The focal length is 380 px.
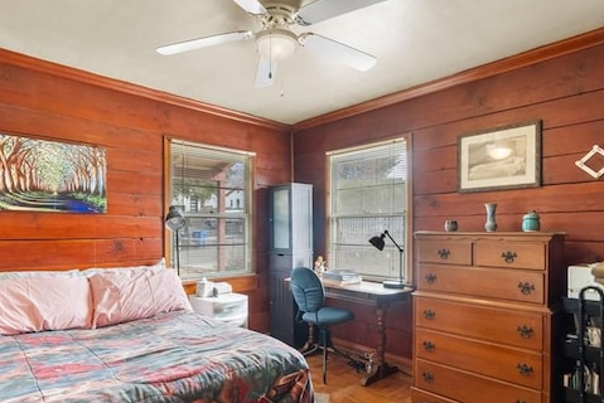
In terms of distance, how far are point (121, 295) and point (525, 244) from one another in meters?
2.59

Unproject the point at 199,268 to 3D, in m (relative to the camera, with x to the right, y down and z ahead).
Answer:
(-1.01, 0.67, 3.66)

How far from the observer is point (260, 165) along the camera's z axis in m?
4.18

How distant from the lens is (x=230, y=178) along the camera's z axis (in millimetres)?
3980

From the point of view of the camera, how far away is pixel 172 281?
2803 millimetres

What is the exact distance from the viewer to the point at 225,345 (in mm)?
1883

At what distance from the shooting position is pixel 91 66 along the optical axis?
287cm

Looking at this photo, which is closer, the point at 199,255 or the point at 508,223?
the point at 508,223

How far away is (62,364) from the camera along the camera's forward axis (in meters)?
1.63

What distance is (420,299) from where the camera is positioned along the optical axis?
2720 mm

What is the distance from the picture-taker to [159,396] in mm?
1387

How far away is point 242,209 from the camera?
404 cm

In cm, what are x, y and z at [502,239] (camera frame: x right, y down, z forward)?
(125, 25, 238)

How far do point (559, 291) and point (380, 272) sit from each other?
5.12ft

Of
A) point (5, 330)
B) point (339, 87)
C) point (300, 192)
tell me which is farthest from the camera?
point (300, 192)

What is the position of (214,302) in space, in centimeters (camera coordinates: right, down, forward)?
(-75, 88, 319)

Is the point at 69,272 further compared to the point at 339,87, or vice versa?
the point at 339,87

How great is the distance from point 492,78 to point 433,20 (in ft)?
3.07

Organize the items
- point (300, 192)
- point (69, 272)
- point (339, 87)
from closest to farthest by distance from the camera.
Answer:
point (69, 272) → point (339, 87) → point (300, 192)

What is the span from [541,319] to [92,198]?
3221 mm

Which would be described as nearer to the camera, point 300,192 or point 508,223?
point 508,223

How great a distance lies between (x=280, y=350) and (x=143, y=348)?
0.70 metres

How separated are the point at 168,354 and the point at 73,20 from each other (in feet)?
6.49
